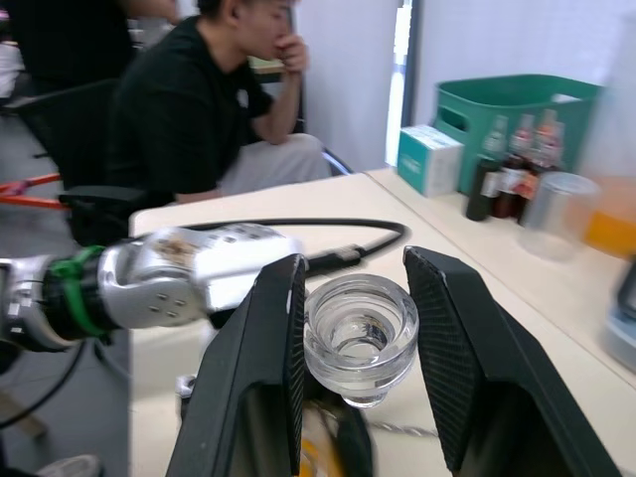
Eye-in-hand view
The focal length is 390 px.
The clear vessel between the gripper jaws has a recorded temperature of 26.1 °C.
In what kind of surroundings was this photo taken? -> An indoor workspace.
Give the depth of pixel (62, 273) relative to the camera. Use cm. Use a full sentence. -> The camera sees pixel (62, 273) at a depth of 23.4cm.
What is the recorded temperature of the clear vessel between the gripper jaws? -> The recorded temperature of the clear vessel is 26.1 °C.
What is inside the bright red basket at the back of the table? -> The basket at the back of the table is green rather than red, and its contents cannot be clearly identified.
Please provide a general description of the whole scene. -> A pair of black gripper jaws is positioned around a small clear vessel in the foreground, with a robotic arm visible to the left. Behind them, a pale tabletop holds various items, including small bottles and a box. A person in dark clothing is seated in the background.
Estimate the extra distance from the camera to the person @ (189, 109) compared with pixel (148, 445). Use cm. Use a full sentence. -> The additional distance from the camera to the person @ (189, 109), beyond pixel (148, 445), is 59.5cm.
